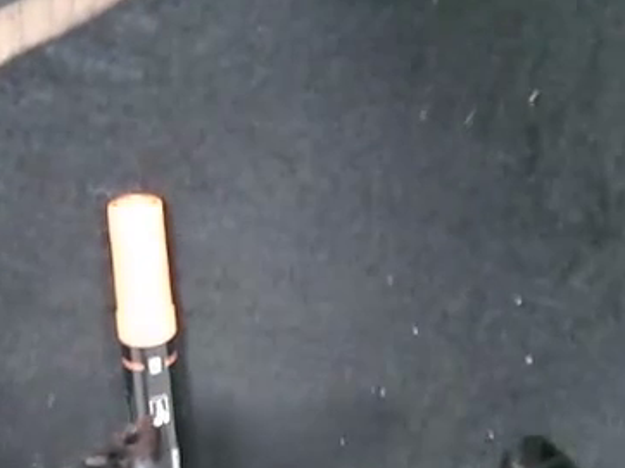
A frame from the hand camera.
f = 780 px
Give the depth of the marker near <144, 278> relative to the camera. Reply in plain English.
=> The distance from the camera to the marker near <144, 278> is 0.138 m.
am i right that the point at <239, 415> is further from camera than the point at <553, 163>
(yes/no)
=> Yes
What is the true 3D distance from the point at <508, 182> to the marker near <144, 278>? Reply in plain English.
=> As the crow flies, the point at <508, 182> to the marker near <144, 278> is 0.065 m.
